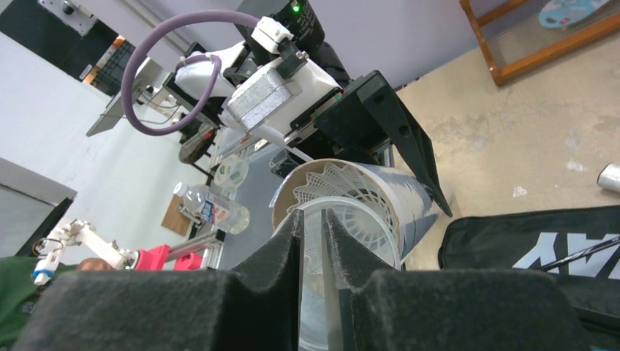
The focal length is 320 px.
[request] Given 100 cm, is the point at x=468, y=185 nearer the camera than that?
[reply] yes
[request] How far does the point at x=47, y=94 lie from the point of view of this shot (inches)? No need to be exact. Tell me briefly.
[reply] Relative to the camera, the point at x=47, y=94 sits at a depth of 90 in.
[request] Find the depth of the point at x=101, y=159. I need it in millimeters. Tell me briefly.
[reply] The distance from the camera to the point at x=101, y=159 is 2451 mm.
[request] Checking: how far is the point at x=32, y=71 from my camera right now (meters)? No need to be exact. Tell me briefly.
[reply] In this image, the depth of the point at x=32, y=71 is roughly 2.25 m.
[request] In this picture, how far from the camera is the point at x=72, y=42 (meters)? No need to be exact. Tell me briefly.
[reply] The estimated depth of the point at x=72, y=42 from the camera is 0.93 m.
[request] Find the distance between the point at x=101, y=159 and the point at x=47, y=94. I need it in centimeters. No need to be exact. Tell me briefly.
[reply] As the crow flies, the point at x=101, y=159 to the point at x=47, y=94 is 57 cm.
